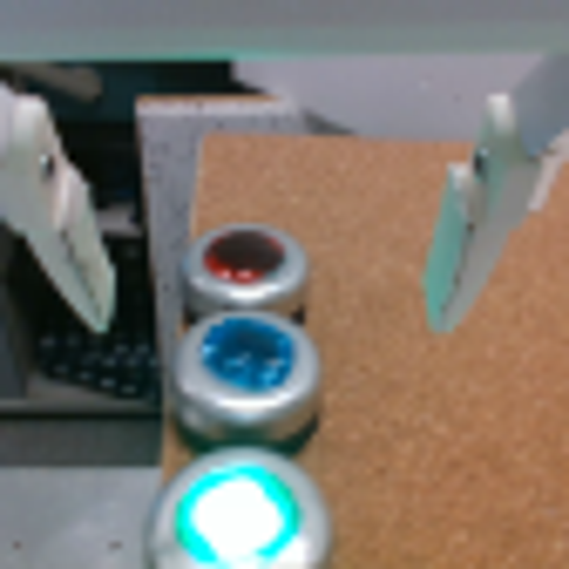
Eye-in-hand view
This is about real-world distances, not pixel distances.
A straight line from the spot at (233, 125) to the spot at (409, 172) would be 699 millimetres long.
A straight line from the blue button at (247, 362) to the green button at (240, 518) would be 73 millimetres long.
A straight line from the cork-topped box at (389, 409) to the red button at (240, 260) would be 108 millimetres long.
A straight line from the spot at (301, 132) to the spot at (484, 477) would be 927 millimetres long.
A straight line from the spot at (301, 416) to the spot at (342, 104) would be 871 millimetres long.
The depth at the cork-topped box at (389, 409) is 353 millimetres.
